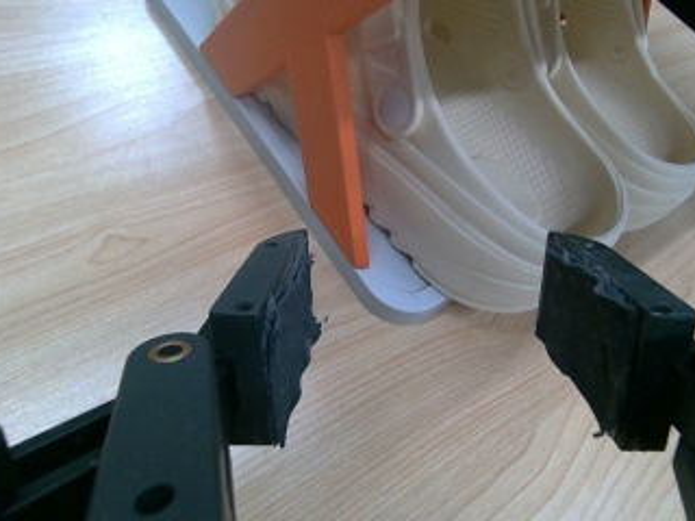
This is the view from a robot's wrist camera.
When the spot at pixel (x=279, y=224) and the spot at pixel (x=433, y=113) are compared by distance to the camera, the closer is the spot at pixel (x=433, y=113).
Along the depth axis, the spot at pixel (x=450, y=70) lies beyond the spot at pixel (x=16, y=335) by 6.9 cm.
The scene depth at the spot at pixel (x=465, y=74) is 23.3 cm.
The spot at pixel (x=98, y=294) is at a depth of 18.0 cm.
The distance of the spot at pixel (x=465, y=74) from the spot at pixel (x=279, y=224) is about 12.0 cm.
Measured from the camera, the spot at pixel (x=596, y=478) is 19.0 cm away.
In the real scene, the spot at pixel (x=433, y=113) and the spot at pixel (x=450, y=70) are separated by 7.9 cm, point to point.
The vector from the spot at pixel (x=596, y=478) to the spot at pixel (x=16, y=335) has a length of 22.7 cm.
